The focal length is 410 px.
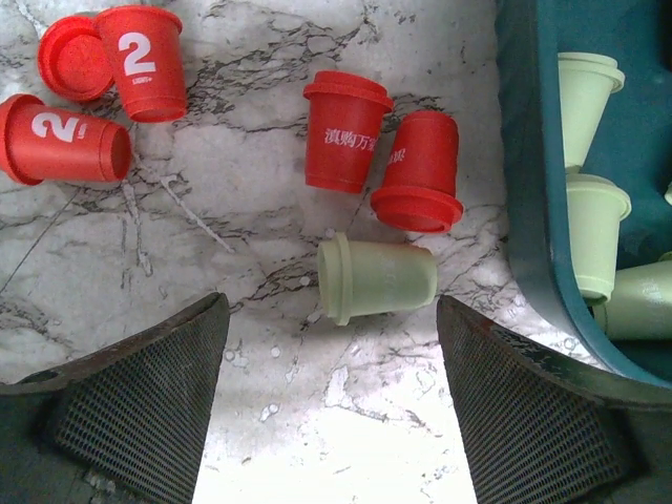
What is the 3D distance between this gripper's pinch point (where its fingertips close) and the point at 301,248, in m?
0.041

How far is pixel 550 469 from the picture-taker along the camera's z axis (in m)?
0.071

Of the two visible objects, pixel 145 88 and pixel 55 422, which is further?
pixel 145 88

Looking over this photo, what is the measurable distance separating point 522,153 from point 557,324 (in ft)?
0.218

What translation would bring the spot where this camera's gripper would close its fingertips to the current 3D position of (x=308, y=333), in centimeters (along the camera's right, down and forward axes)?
(-0.6, 1.8, 3.3)

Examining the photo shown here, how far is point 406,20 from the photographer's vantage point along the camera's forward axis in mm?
184

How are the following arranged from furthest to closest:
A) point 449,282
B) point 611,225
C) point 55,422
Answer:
point 449,282 > point 611,225 > point 55,422

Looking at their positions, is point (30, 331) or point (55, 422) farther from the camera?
point (30, 331)

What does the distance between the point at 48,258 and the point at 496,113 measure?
21.3cm

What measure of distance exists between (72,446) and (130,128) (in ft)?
0.527

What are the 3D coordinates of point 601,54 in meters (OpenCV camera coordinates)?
(0.117, -0.088, 0.179)

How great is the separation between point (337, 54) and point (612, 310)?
6.09 inches

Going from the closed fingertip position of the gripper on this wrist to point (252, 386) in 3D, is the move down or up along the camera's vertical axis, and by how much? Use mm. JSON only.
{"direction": "down", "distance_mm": 42}

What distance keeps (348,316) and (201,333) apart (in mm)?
58

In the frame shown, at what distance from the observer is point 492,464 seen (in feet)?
0.317

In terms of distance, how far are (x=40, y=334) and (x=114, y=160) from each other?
89 millimetres

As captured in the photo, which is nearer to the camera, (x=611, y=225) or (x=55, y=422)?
(x=55, y=422)

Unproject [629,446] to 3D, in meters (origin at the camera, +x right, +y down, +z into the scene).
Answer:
(0.039, 0.025, 0.053)

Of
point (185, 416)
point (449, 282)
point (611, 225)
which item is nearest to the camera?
point (185, 416)

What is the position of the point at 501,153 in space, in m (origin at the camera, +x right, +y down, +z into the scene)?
(0.074, -0.044, 0.182)

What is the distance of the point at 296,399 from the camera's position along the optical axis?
18.3cm

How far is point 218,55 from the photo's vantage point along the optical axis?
18.6 centimetres

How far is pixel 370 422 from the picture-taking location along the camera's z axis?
0.182 metres

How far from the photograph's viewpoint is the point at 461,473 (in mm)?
181

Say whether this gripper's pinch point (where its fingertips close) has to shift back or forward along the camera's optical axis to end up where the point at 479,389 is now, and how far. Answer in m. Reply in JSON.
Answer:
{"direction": "back", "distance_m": 0.044}

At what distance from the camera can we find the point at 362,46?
0.185 metres

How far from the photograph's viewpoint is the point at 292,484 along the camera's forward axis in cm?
18.2
